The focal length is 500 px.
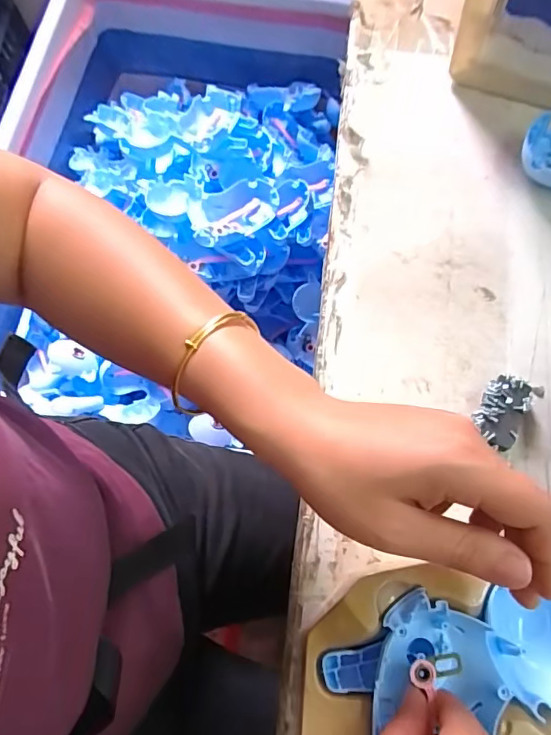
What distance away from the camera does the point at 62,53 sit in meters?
1.05

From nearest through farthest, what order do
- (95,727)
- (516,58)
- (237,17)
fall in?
1. (95,727)
2. (516,58)
3. (237,17)

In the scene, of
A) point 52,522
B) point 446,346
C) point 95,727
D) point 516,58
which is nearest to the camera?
point 52,522

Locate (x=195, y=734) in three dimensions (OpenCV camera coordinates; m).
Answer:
(-0.072, 0.335, 0.429)

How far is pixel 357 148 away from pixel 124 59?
0.92m

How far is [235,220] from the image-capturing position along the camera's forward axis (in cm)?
69.5

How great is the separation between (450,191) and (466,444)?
0.949ft

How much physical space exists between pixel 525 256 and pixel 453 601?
0.27 metres

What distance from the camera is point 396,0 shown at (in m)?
0.50

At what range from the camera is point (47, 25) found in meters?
1.04

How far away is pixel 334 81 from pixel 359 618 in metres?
1.07

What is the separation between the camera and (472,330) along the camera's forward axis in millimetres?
367

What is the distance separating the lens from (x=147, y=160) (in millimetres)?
735

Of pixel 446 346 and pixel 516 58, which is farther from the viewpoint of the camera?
pixel 516 58

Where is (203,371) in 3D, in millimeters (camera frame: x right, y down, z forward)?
(-33, 4, 248)

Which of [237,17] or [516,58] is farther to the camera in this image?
[237,17]

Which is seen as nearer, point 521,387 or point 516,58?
point 521,387

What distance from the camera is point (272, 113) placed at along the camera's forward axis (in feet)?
3.49

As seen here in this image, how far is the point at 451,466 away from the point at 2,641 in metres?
0.19

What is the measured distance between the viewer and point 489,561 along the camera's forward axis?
186 mm

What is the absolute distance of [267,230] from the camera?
2.253ft

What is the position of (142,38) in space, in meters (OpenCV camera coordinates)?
(-0.250, -0.635, 1.119)

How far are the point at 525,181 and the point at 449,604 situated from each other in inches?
13.52
